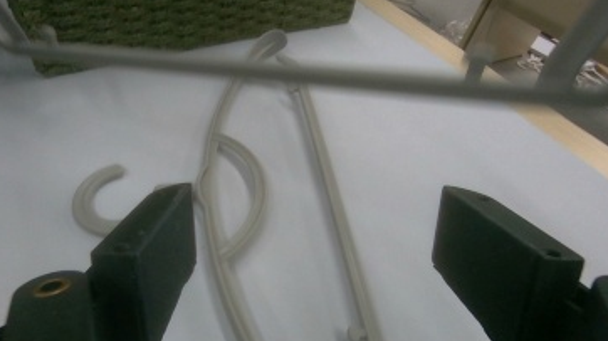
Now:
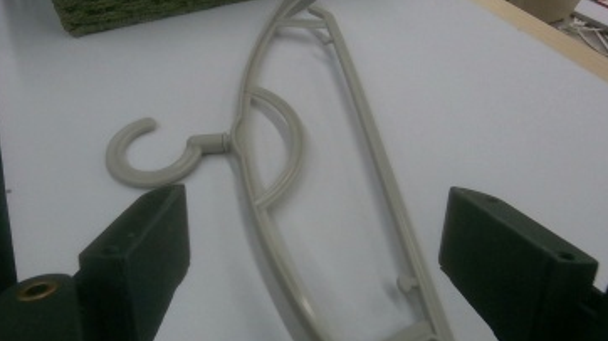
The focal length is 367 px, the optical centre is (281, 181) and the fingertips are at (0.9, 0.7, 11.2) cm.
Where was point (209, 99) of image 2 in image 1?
[176, 146]
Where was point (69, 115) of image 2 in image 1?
[37, 159]
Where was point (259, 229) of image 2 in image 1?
[220, 279]
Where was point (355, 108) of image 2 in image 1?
[316, 156]
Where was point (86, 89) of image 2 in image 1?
[55, 133]
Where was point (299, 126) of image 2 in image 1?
[262, 175]
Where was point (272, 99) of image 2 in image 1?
[238, 148]
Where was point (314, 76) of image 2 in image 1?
[279, 124]
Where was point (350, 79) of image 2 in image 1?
[312, 129]
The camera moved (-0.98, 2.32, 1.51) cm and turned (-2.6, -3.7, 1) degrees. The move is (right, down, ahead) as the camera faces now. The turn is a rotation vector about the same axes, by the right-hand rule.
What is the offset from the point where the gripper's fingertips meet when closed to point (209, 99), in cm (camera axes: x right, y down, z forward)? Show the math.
In image 1: (176, 146)
Lens distortion: small
With the camera's turn undone = (176, 146) rotated by (2.6, 3.7, -1) degrees = (200, 131)
Disparity in y = 131 - 99 = 32 px
Pixels from centre = 131 - 181 = -50 px
Depth = (focal length · move down - pixels from centre · move ahead) / disparity = (367 · 2.32 - (-50) · 1.51) / 32 = (851.44 - (-75.5)) / 32 = 926.94 / 32 = 29.0 cm
Right of the camera = (x - centre x) · depth / focal length = (209 - 281) · 29.0 / 367 = -5.7 cm
Down from the camera = (y - centre y) · depth / focal length = (99 - 181) · 29.0 / 367 = -6.5 cm
From the fingertips = (right, down, depth) - fingertips = (-5.7, -6.5, 29.0) - (0.9, 0.7, 11.2) = (-6.6, -7.2, 17.8) cm
Between the fingers? no
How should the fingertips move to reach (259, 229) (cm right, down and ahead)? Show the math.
In image 1: (220, 279)
Lens distortion: small
With the camera's turn undone = (220, 279) rotated by (2.6, 3.7, -1) degrees = (246, 261)
Disparity in y = 261 - 229 = 32 px
Pixels from centre = 261 - 181 = 80 px
Depth = (focal length · move down - pixels from centre · move ahead) / disparity = (367 · 2.32 - 80 · 1.51) / 32 = (851.44 - 120.8) / 32 = 730.64 / 32 = 22.8 cm
Right of the camera = (x - centre x) · depth / focal length = (259 - 281) · 22.8 / 367 = -1.4 cm
Down from the camera = (y - centre y) · depth / focal length = (229 - 181) · 22.8 / 367 = 3.0 cm
From the fingertips = (right, down, depth) - fingertips = (-1.4, 3.0, 22.8) - (0.9, 0.7, 11.2) = (-2.3, 2.3, 11.6) cm
Between the fingers? no
